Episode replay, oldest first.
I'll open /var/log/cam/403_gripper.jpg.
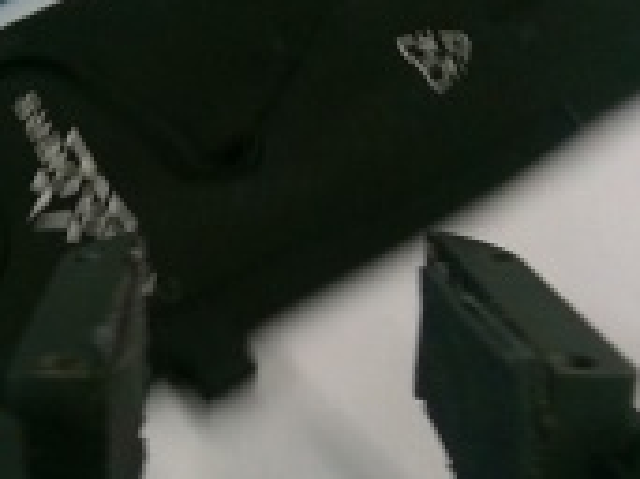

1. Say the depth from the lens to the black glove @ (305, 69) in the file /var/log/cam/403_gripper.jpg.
177 mm.
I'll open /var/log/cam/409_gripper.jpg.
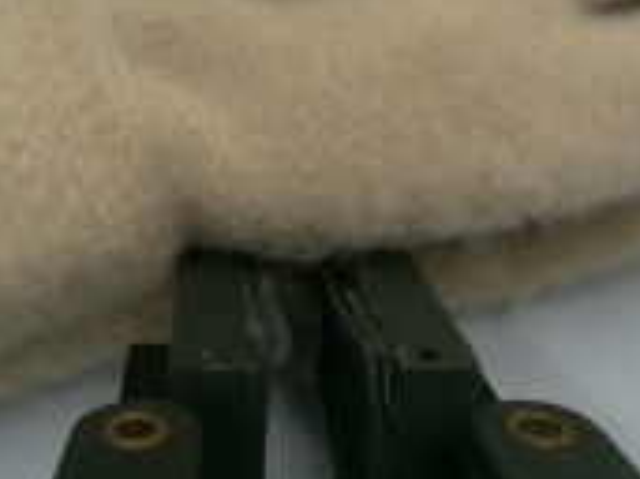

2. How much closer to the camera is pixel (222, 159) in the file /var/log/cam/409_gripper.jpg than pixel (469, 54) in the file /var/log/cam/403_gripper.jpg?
92 mm.
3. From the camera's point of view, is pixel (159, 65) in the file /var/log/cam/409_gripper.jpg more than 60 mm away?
Yes.
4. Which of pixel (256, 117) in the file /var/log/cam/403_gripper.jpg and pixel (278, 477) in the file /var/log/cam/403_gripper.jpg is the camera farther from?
Pixel (256, 117) in the file /var/log/cam/403_gripper.jpg.
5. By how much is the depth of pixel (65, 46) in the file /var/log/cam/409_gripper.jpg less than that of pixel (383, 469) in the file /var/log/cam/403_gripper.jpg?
59 mm.
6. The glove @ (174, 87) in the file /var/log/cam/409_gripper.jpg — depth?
88 mm.
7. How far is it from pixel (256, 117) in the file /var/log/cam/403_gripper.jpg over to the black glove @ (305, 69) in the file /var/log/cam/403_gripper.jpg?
16 mm.
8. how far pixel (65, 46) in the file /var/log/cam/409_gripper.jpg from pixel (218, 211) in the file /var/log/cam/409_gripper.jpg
25 mm.
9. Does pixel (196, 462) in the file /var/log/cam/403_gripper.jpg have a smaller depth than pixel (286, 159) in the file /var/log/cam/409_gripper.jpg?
No.
